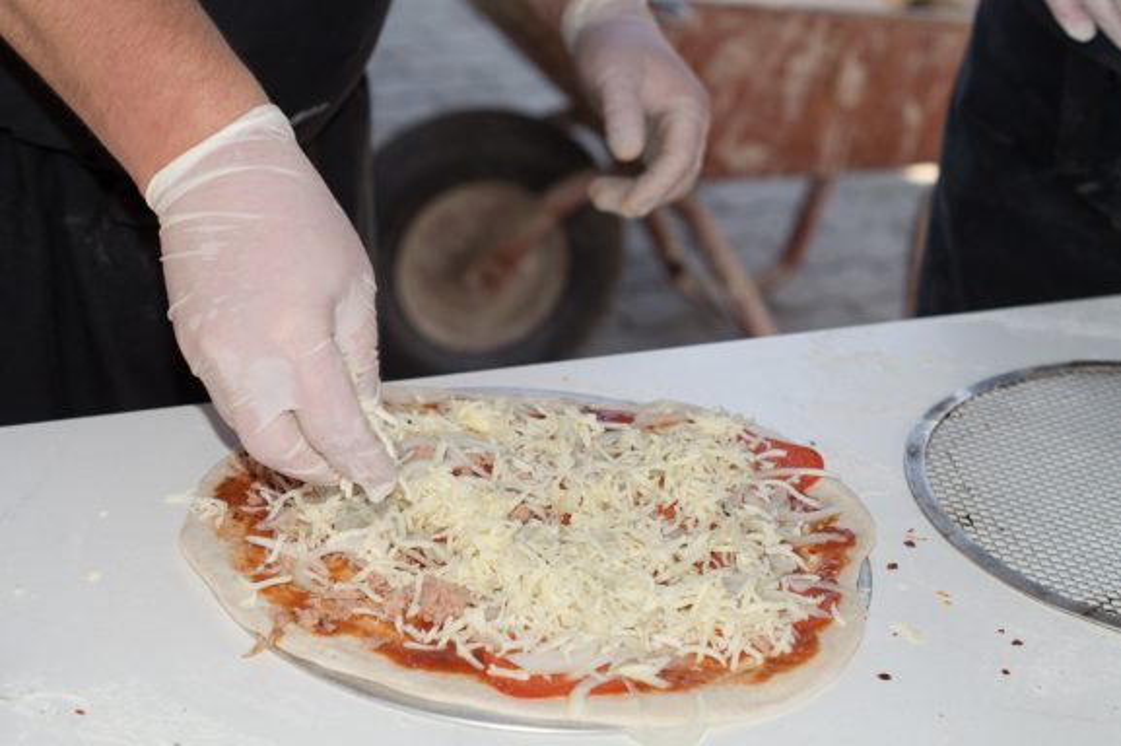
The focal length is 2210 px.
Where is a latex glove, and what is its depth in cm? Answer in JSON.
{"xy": [274, 300], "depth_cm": 116.7}
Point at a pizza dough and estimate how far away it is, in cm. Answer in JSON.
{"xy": [554, 708], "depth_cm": 111.6}
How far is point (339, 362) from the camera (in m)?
1.183
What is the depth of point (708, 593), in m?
1.178
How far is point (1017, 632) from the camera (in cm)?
119.3
